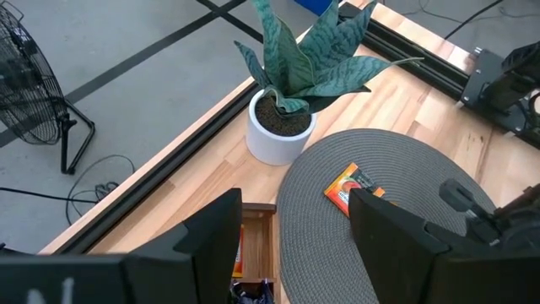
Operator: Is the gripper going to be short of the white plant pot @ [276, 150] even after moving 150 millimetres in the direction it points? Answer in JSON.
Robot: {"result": true}
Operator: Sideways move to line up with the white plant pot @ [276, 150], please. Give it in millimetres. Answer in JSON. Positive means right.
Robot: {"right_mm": -5}
